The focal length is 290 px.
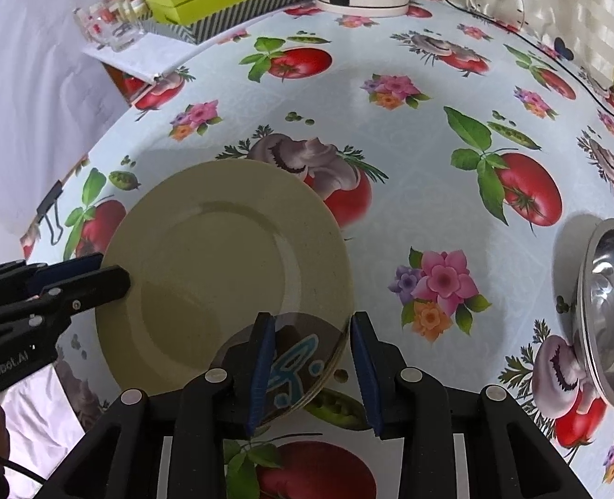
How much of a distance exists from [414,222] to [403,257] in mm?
25

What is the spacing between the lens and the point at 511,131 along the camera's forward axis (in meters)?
0.189

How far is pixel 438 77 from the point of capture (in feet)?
0.727

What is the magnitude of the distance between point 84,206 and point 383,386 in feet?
0.946

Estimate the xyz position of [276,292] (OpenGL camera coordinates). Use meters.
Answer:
(-0.014, -0.020, -0.132)

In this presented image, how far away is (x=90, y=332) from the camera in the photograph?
0.531 ft

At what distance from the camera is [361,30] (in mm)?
271

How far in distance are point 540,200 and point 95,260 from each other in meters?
0.315

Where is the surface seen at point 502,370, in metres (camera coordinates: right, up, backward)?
(0.112, -0.070, -0.125)

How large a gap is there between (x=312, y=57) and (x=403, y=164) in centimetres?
16.8

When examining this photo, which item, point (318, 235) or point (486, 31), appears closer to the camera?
point (318, 235)

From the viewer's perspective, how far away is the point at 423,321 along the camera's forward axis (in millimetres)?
144

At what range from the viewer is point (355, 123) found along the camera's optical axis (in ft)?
0.668

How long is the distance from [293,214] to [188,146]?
0.471 feet

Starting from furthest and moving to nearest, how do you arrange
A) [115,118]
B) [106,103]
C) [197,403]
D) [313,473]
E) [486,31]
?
[115,118], [106,103], [486,31], [313,473], [197,403]

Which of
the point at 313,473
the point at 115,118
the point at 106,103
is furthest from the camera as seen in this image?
the point at 115,118

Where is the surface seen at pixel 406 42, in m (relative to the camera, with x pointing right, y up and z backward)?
(0.114, 0.239, -0.253)

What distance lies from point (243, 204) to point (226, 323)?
60 millimetres

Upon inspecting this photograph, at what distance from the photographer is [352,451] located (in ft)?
0.398

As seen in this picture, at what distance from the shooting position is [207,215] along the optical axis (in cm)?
14.8

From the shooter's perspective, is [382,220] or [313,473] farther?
[382,220]

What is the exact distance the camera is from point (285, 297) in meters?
0.129

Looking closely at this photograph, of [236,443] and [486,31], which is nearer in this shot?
[236,443]
